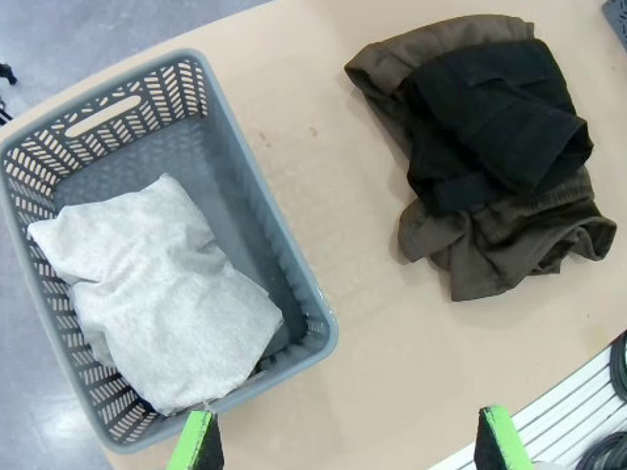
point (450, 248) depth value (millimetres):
507
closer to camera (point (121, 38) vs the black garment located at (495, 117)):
black garment located at (495, 117)
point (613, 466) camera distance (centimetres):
62.2
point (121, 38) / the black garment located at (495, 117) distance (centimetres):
143.9
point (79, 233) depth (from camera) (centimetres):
39.0
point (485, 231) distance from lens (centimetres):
50.3
